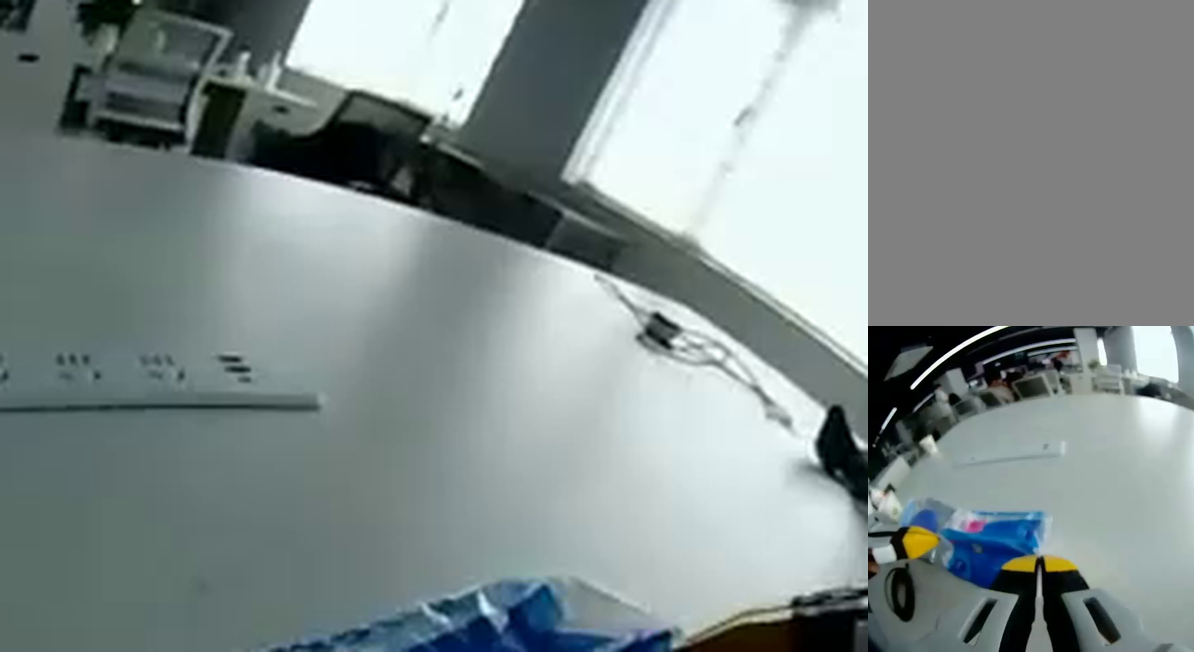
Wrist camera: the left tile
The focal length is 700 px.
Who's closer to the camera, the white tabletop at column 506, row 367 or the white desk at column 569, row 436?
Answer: the white desk
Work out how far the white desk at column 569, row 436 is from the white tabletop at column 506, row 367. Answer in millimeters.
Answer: 93 millimeters
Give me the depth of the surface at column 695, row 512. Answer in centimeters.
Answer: 44.1 centimeters
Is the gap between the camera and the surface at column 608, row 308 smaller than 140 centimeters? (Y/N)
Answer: Y
